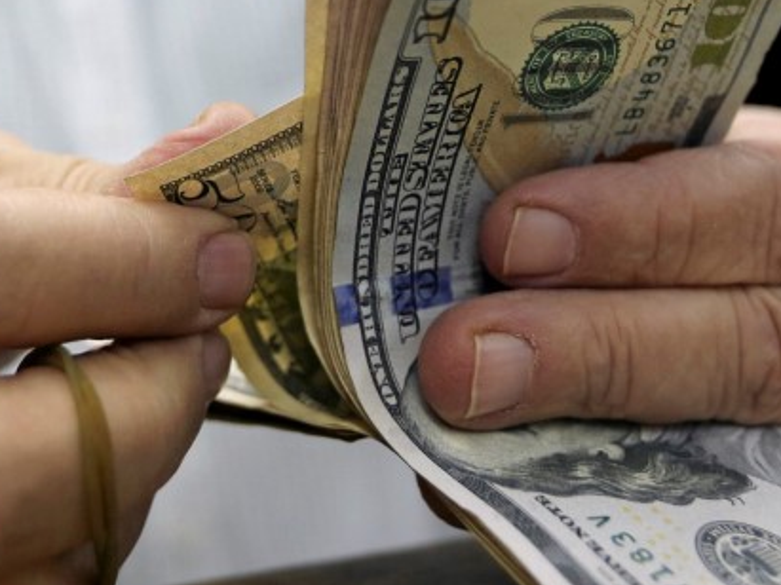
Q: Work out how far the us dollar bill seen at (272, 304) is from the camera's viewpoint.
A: Roughly 26.6 cm from the viewpoint.
